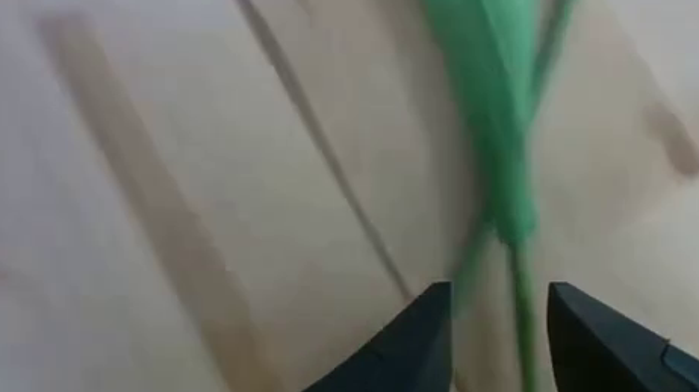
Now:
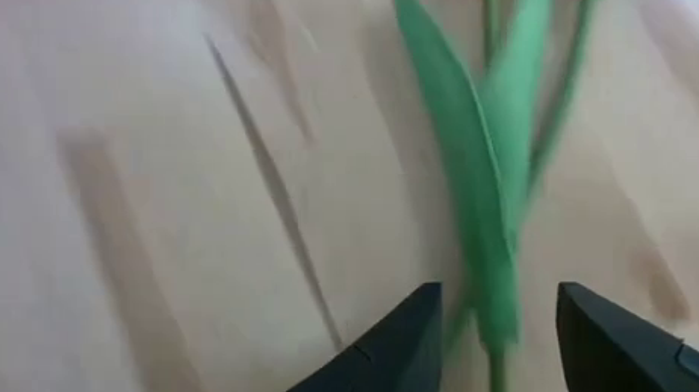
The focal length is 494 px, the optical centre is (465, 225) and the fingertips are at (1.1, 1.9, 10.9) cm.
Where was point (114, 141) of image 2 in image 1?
[99, 17]
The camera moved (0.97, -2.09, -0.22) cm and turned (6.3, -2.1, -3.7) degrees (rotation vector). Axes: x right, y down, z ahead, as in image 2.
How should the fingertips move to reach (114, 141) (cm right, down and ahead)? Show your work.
Match in image 1: (99, 17)
Lens distortion: small
With the camera's turn undone = (99, 17) rotated by (-6.3, 2.1, 3.7) degrees = (152, 62)
Disparity in y = 62 − 141 = -79 px
Pixels from centre = 62 − 225 = -163 px
Depth = (focal length × move down − pixels from centre × move ahead) / disparity = (494 × (-2.09) − (-163) × (-0.22)) / (-79) = (-1032.46 − 35.86) / (-79) = -1068.32 / (-79) = 13.5 cm
Right of the camera = (x − centre x) × depth / focal length = (114 − 465) × 13.5 / 494 = -9.6 cm
Down from the camera = (y − centre y) × depth / focal length = (141 − 225) × 13.5 / 494 = -2.3 cm
From the fingertips = (right, down, depth) − fingertips = (-9.6, -2.3, 13.5) − (1.1, 1.9, 10.9) = (-10.7, -4.2, 2.6) cm
Would closing now pinch that exact spot? no
